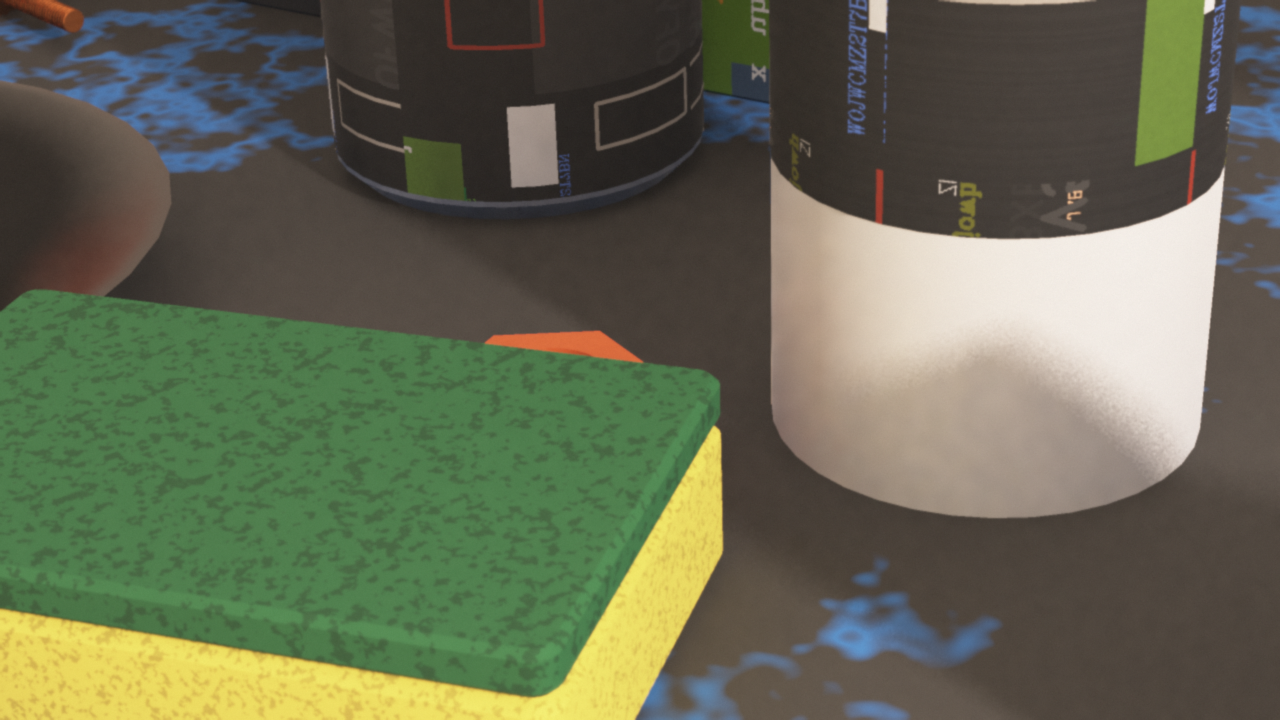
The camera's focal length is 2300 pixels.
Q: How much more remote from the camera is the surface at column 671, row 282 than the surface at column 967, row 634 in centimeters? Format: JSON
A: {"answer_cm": 8.9}
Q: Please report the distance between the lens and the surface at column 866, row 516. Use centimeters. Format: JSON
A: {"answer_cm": 30.1}
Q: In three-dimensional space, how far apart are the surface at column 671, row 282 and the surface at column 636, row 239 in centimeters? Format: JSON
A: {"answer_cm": 1.8}
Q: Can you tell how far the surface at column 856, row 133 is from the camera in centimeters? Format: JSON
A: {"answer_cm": 28.3}
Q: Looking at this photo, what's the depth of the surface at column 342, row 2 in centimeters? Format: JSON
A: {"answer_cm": 38.1}
